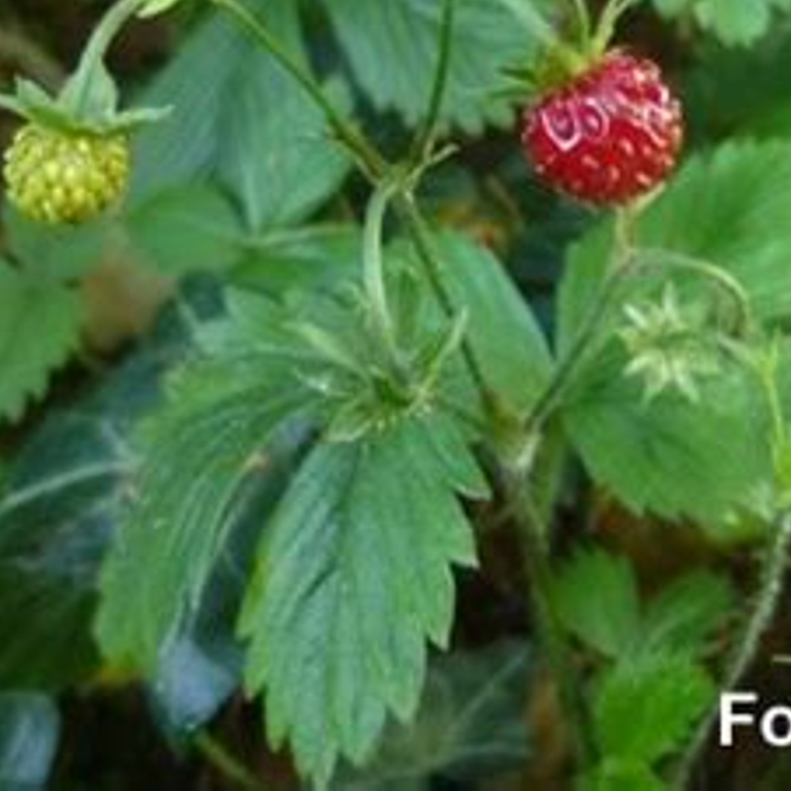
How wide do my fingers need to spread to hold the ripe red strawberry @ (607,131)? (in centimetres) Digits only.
1.2
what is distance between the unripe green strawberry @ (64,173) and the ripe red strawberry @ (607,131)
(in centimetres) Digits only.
4.2
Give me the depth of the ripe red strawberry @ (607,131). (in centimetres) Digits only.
23.4
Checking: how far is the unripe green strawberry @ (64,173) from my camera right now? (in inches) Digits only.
9.1
